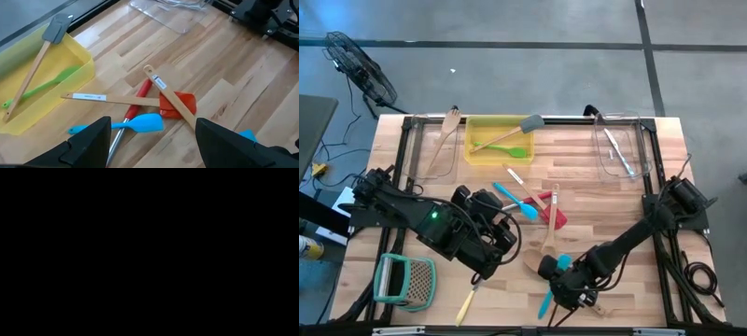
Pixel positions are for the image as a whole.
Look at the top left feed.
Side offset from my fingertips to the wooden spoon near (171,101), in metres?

Right: 0.070 m

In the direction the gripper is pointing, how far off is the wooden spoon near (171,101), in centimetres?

29.1 cm

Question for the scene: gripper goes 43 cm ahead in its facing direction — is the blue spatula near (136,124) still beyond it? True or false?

False

